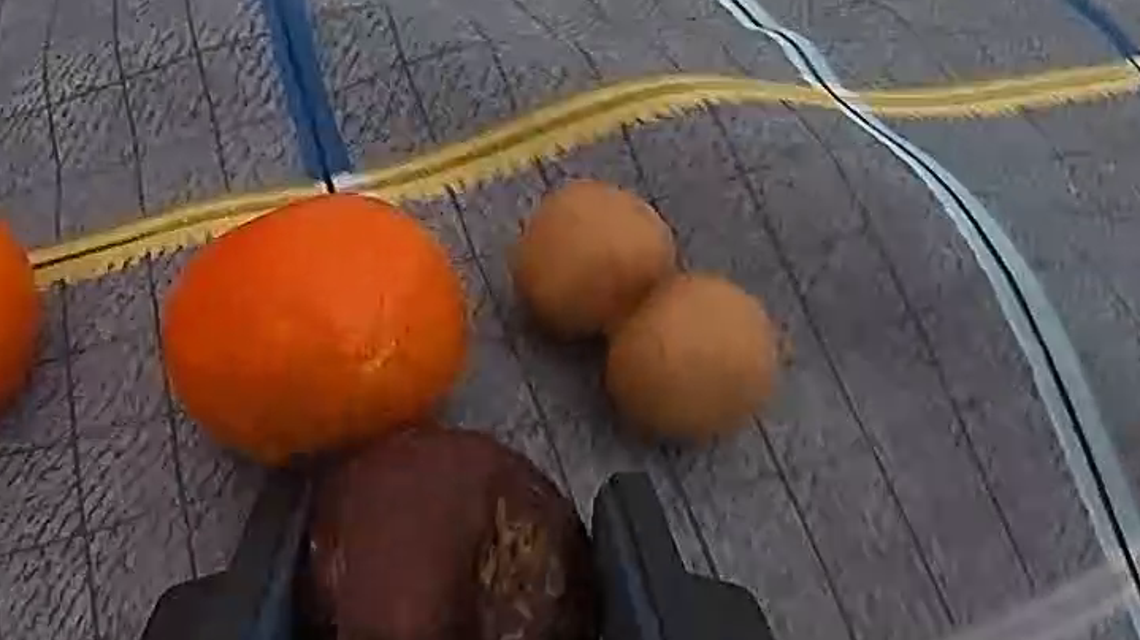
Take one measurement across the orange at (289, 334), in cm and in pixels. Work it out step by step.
Physical size ≈ 3.9 cm
Edge pixels: (169, 375), (457, 279)
Size in the image = √((457 − 169)² + (375 − 279)²) = 304 px
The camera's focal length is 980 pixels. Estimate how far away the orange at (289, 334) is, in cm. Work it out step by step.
Distance from the camera = focal length × physical size ÷ size in the image = 980 × 3.9 ÷ 304 = 12.6 cm
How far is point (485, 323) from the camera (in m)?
0.157
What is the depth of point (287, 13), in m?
0.193
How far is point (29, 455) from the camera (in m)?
0.140
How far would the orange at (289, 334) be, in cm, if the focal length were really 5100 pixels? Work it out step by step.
Distance from the camera = focal length × physical size ÷ size in the image = 5100 × 3.9 ÷ 304 = 65.4 cm
